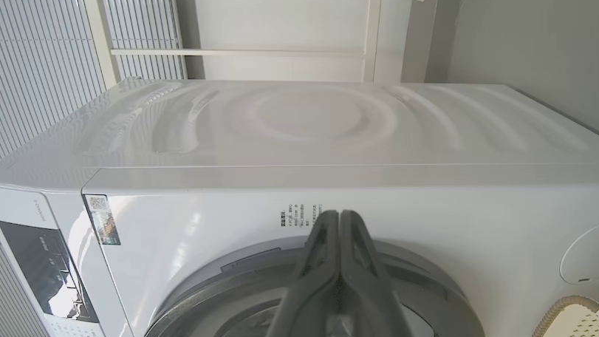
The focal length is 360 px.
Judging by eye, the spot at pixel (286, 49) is 112 cm from the camera.
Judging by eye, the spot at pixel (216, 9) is 108 cm from the camera.
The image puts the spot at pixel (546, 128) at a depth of 50 cm.
